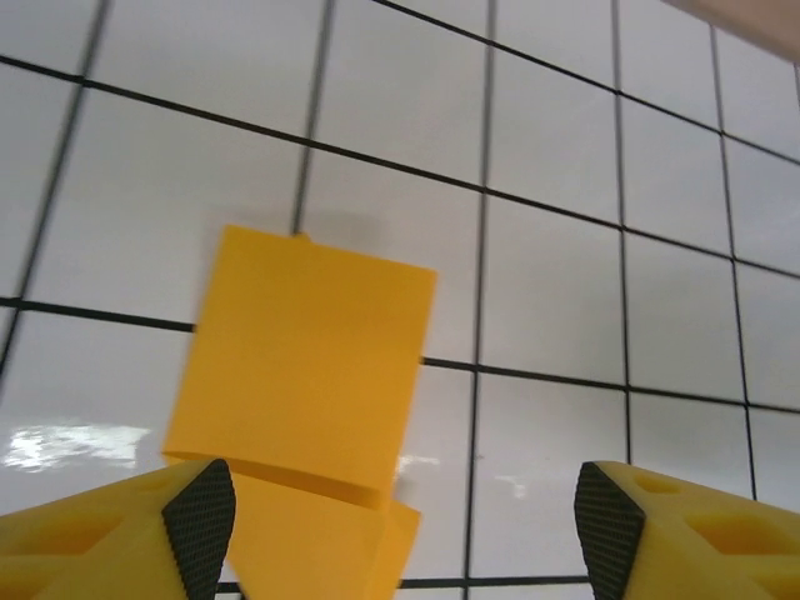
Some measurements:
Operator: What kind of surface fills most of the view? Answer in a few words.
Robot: White tiles with dark grid lines
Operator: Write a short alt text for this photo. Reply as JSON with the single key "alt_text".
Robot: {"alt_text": "Flat-sided yellow-orange objects on a glossy white tiled surface, seen between two yellow gripper fingers with dark textured pads."}
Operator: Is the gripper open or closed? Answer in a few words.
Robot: It is open
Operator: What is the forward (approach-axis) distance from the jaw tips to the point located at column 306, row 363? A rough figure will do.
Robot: 11 centimeters.
